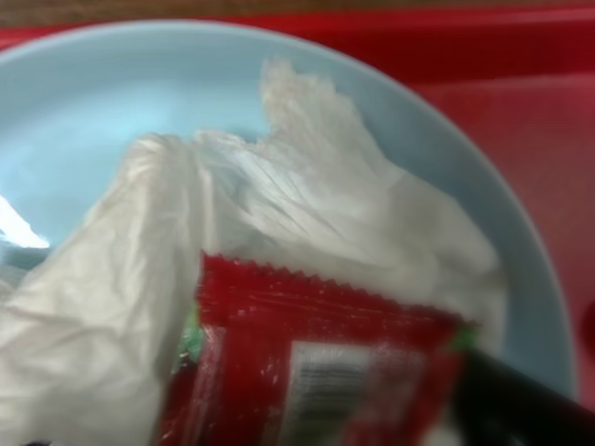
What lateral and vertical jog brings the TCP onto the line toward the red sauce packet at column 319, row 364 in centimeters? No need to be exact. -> 1 cm right, then 2 cm up
